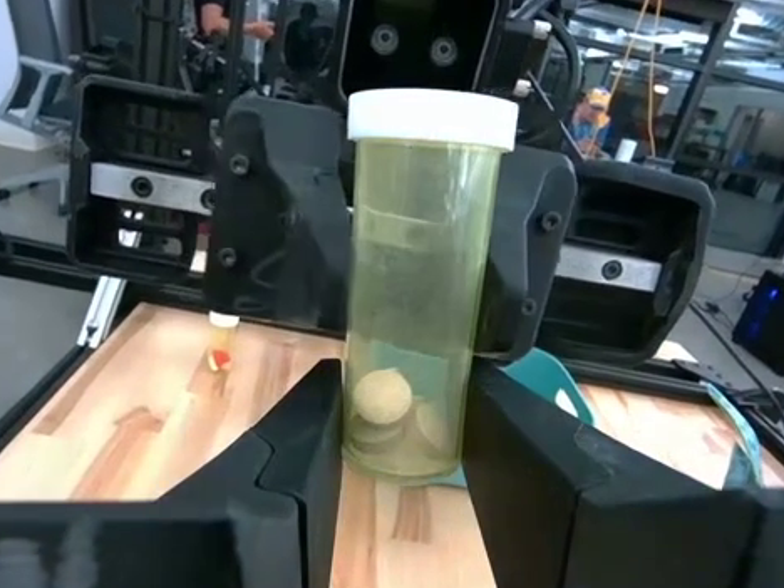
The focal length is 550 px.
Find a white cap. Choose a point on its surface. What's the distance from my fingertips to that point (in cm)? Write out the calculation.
Where the fingertips would meet: at (410, 386), depth ≈ 10.9 cm
White cap: at (429, 114), depth ≈ 7.8 cm
Forward = object depth − fingertip depth = 7.8 − 10.9 = -3.1 cm
Right of the fingertips ≈ 0.0 cm
Down from the fingertips ≈ -4.4 cm
Straight-line distance = √(forward² + right² + down²) = √((-3.1)² + 0.0² + (-4.4)²) = 5.4 cm
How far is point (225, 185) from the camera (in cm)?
14.0
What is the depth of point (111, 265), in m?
0.166
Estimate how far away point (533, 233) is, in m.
0.144
